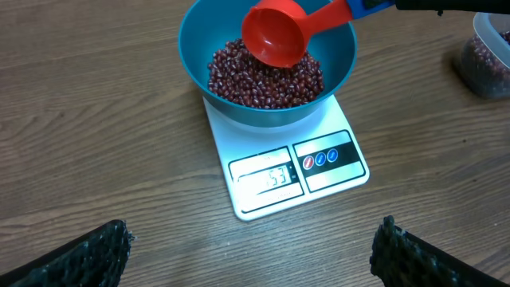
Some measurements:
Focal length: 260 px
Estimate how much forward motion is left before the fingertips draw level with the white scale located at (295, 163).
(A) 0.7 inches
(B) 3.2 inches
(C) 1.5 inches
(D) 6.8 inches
(D)
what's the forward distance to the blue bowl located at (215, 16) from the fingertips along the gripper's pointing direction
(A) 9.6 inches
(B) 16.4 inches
(A)
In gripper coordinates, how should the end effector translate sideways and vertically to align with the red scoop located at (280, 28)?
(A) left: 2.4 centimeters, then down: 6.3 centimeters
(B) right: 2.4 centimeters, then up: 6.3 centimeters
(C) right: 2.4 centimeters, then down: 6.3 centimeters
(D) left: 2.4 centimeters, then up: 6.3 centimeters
(B)
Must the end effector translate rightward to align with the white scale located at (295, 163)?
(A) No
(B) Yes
(B)
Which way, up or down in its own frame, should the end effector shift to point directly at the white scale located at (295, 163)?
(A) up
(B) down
(B)
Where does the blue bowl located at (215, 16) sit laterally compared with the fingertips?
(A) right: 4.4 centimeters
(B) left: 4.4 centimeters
(B)
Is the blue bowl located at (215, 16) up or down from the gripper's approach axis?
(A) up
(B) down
(A)
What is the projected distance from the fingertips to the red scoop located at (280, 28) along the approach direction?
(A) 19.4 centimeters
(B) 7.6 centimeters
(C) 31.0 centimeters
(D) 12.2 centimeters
(A)
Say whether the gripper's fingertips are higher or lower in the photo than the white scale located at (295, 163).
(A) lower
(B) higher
(A)
